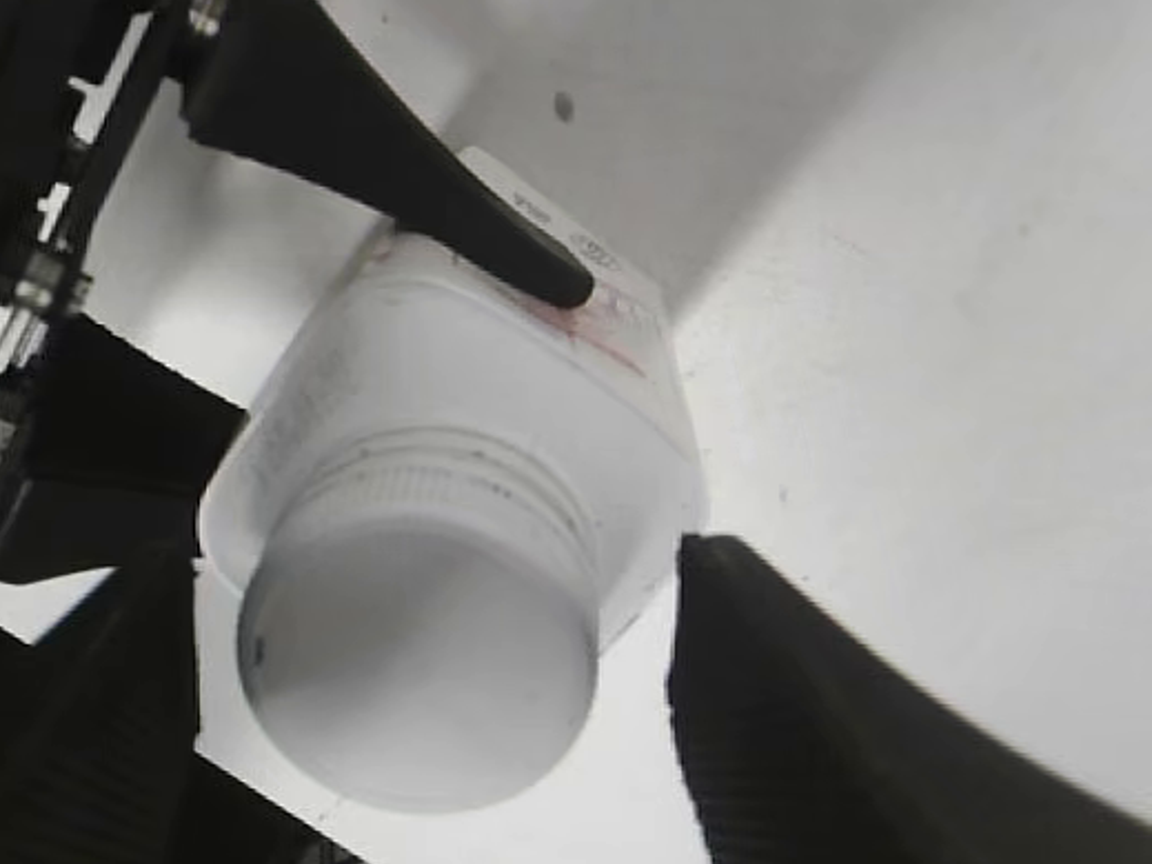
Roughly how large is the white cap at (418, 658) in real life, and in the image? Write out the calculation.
Physical size ≈ 4.1 cm
Edge pixels: (418, 432), (418, 809)
Size in the image = 809 − 432 = 377 px
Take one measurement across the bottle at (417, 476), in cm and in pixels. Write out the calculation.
Physical size ≈ 5.6 cm
Edge pixels: (264, 387), (642, 608)
Size in the image = √((642 − 264)² + (608 − 387)²) = 438 px
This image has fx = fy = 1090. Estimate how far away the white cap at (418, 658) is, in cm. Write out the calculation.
Distance from the camera = focal length × physical size / size in the image = 1090 × 4.1 / 377 = 11.9 cm
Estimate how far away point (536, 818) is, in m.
0.27
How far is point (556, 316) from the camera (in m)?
0.16
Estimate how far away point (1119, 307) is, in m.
0.21
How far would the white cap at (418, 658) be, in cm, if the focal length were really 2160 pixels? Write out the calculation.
Distance from the camera = focal length × physical size / size in the image = 2160 × 4.1 / 377 = 23.5 cm
